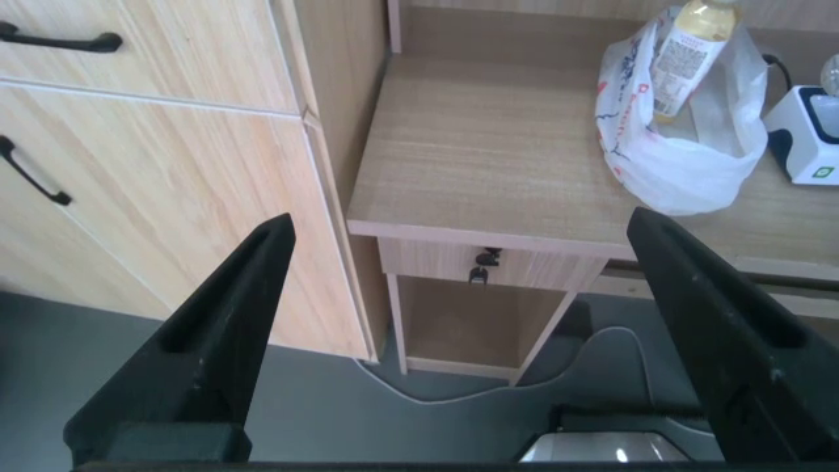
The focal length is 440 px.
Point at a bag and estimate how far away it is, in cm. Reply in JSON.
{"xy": [686, 175], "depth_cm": 46.0}
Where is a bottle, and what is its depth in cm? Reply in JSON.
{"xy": [695, 43], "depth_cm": 50.8}
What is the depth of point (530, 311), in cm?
93.5
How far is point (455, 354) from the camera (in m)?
1.031
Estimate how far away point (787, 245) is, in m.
0.493
